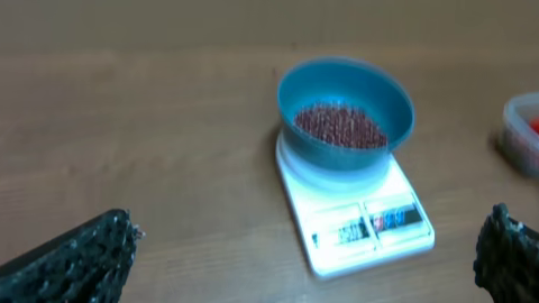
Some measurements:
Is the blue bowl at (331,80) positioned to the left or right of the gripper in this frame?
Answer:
right
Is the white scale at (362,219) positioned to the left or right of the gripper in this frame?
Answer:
right
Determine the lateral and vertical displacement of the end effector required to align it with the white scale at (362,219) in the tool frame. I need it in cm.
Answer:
5.7 right and 23.3 down
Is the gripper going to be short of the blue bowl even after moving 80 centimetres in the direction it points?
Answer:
no
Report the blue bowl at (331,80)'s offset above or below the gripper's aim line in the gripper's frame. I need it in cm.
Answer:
12.6 down
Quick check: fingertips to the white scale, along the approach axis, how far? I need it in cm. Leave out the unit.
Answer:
24.6
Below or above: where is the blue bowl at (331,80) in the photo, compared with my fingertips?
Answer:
above
